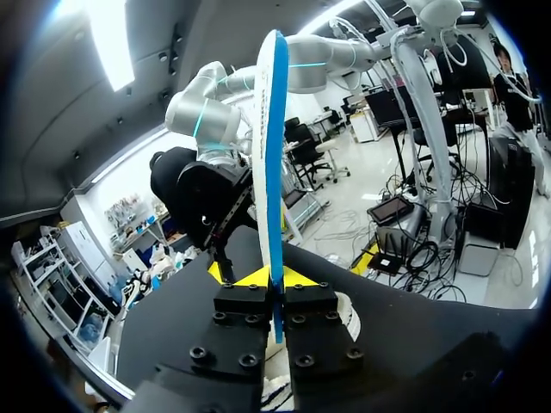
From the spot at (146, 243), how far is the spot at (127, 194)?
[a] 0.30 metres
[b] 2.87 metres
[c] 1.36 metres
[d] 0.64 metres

c

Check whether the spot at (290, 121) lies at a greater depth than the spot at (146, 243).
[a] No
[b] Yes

a

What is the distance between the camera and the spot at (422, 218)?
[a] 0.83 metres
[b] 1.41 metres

a

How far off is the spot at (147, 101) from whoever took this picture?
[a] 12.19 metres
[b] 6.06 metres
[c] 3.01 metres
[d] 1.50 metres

c

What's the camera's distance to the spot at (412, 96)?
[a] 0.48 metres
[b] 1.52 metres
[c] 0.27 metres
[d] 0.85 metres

a

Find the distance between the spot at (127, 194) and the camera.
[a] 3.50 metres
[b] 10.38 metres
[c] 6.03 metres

a

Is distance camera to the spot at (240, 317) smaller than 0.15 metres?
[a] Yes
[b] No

a

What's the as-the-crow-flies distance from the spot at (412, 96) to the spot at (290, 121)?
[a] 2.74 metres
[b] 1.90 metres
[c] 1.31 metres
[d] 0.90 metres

a

